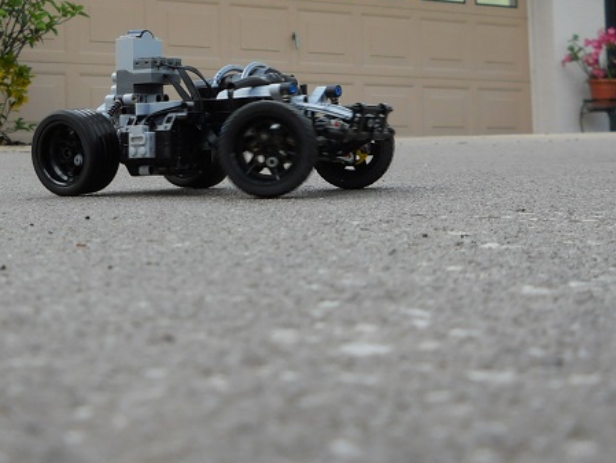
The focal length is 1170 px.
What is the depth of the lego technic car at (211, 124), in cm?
77.6
